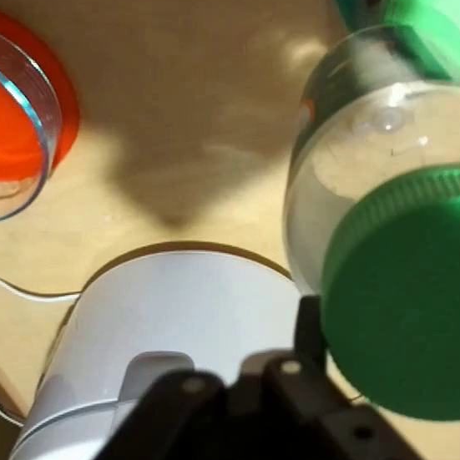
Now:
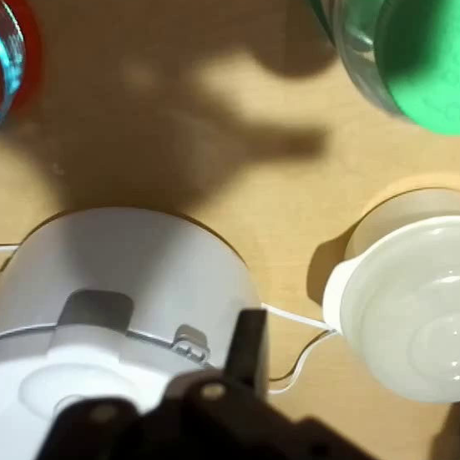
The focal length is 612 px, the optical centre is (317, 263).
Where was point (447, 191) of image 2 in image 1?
out of view
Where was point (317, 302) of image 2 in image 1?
hidden
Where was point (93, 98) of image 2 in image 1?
[135, 143]
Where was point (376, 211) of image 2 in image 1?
hidden
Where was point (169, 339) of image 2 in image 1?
hidden
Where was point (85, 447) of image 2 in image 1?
on the gripper
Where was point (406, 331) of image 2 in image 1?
out of view
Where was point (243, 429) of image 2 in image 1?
on the gripper
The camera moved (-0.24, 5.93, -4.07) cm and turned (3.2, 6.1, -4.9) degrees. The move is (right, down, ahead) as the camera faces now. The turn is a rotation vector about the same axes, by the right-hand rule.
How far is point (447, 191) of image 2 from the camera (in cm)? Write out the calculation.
Same point in image 1: out of view, so can't triangulate
Estimated depth ≈ 63.2 cm
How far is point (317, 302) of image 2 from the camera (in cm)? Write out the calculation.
Same point in image 1: hidden, so can't triangulate
Estimated depth ≈ 71.4 cm
